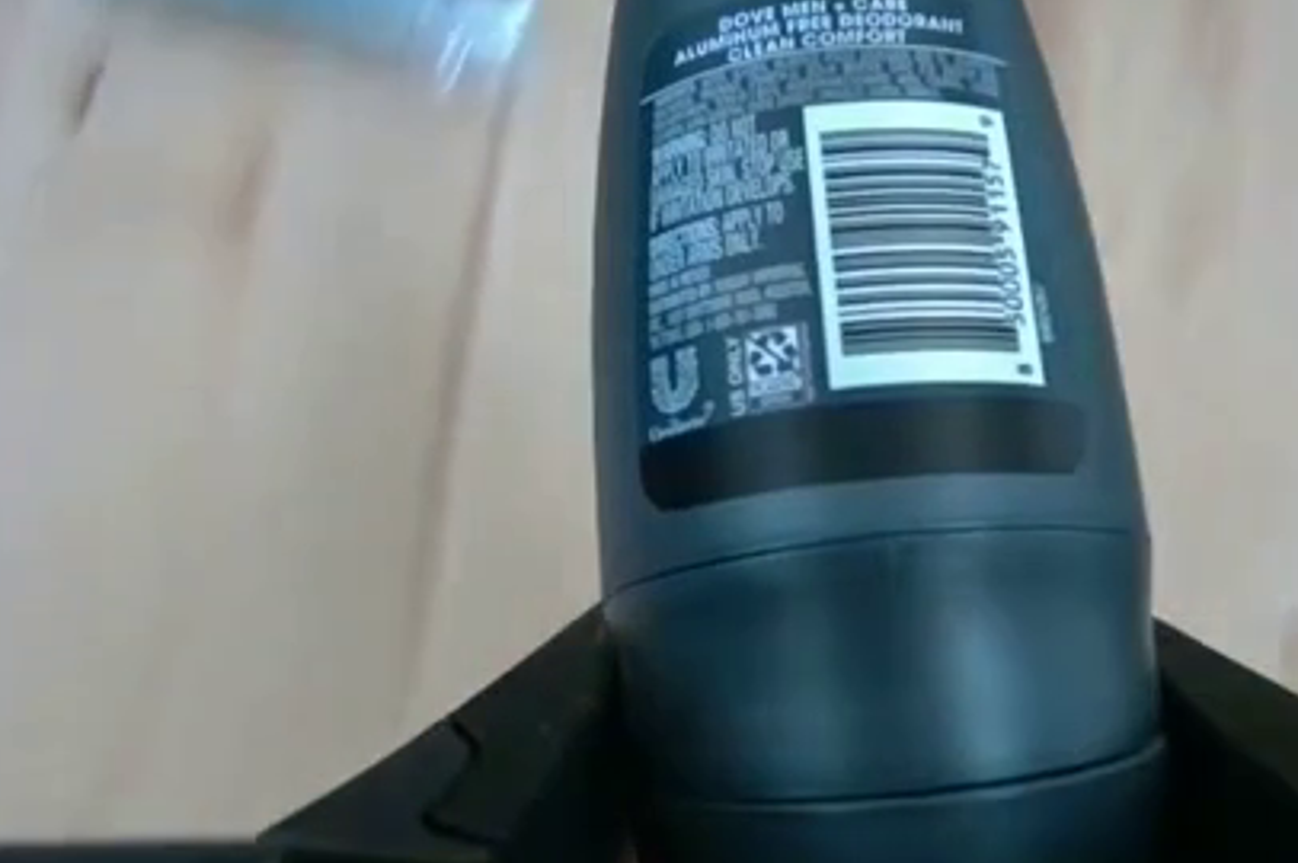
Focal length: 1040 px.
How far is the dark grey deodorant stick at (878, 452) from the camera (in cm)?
8.2
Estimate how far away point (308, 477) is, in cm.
19.9
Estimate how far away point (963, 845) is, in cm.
6.9
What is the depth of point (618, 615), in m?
0.083
